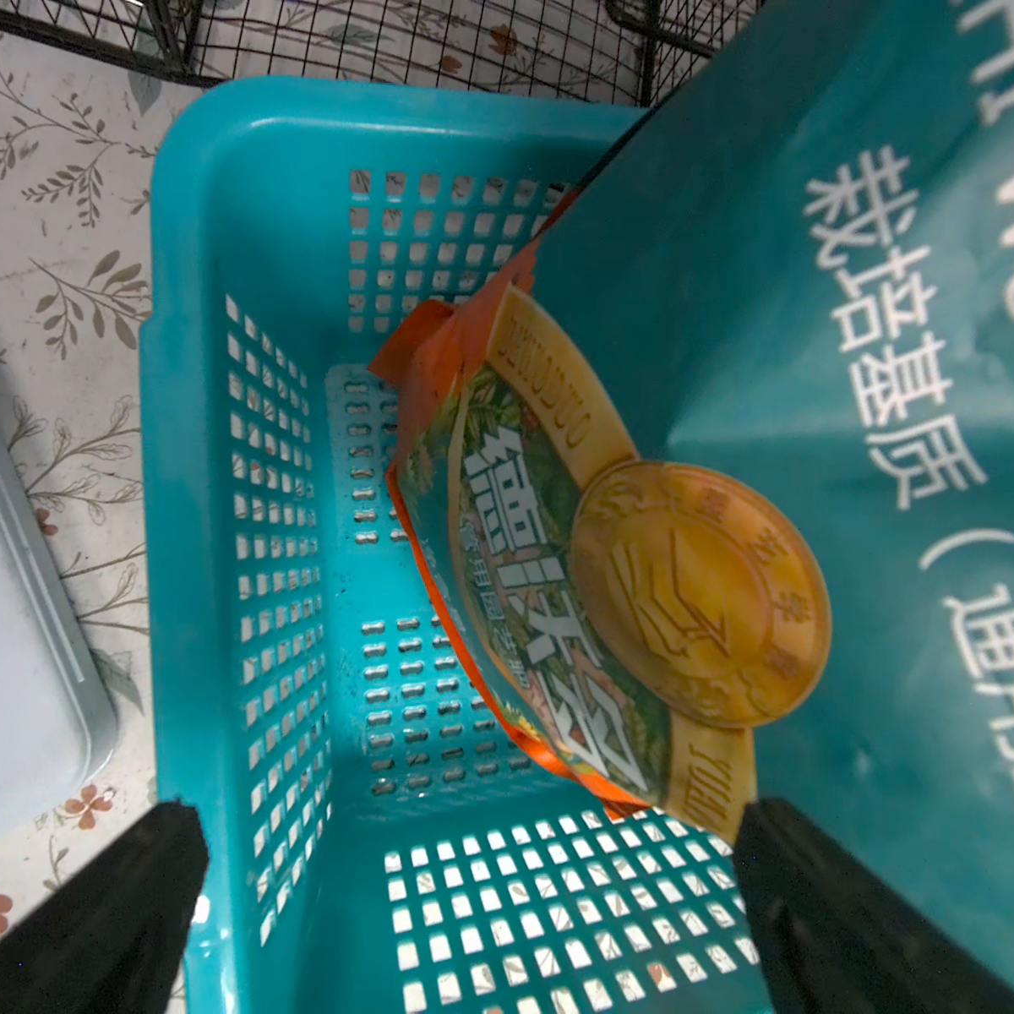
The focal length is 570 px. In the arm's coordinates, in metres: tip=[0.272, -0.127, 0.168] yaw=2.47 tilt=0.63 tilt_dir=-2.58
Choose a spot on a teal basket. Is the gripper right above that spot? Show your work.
Teal basket: pixel (426, 878)
Where the gripper would land: (375, 674)
Gap right in the picture ~ 0.017 m
Gap up in the picture ~ -0.067 m
Picture right, in the arm's axes = (cos(yaw), sin(yaw)) = (cos(2.47), sin(2.47)) = (-0.783, 0.622)
Picture up, in the arm's axes = (-sin(yaw), cos(yaw)) = (-0.622, -0.783)
Move = gap right * picture right + gap up * picture up = 0.017 * (-0.783, 0.622) + (-0.067) * (-0.622, -0.783) = (0.028, 0.063) m
Target = tip + move = (0.272, -0.127) + (0.028, 0.063) = (0.300, -0.064) m
Length of the move = sqrt(0.028**2 + 0.063**2) = 0.069 m
Lined up (within 0.02 m)? 0.069 >= 0.02, so no
